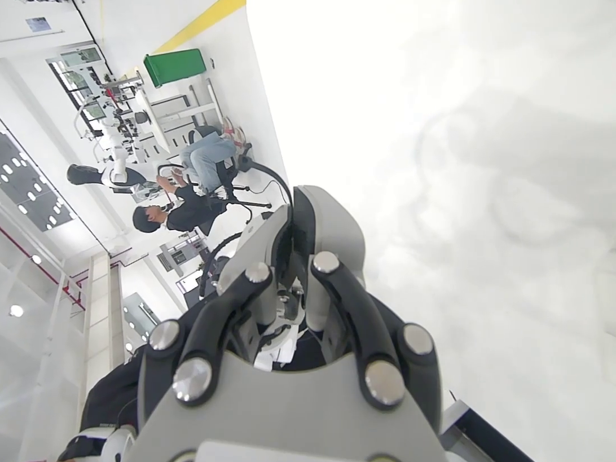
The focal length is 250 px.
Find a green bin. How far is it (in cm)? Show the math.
Location: (170, 66)
Opposite edges: (148, 72), (200, 55)
Apparent size = sqrt((200 - 148)**2 + (72 - 55)**2) = 55 px
True size ~ 46.2 cm
Distance = focal length * true size / apparent size = 250 * 46.2 / 55 = 210.0 cm
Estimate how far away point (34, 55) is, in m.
4.505
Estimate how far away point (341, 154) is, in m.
0.342
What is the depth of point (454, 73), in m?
0.193
